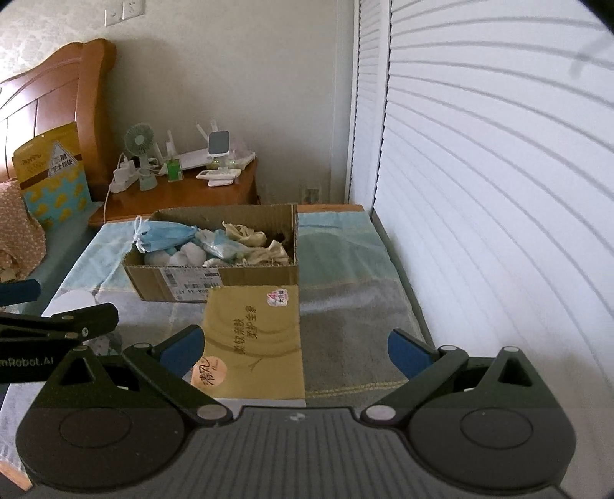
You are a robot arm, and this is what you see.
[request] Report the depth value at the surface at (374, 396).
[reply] 25.5 cm.
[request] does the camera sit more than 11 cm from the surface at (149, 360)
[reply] No.
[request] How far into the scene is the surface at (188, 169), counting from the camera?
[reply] 91.0 cm.
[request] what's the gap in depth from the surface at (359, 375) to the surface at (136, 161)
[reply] 59.5 cm.
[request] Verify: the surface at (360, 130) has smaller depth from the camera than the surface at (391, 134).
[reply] No.
